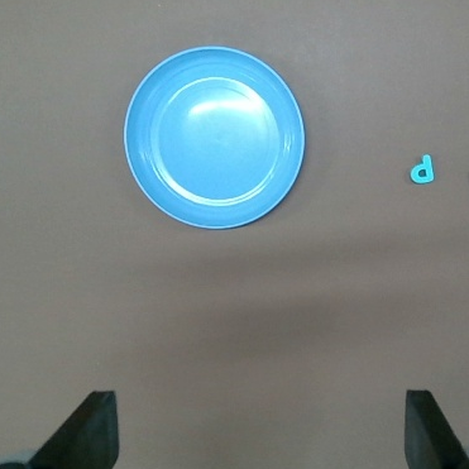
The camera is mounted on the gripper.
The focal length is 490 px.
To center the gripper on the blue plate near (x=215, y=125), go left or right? left
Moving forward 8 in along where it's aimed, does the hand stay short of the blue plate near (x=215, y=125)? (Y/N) Y
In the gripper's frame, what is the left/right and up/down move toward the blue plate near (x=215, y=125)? left 3.1 in / up 5.1 in
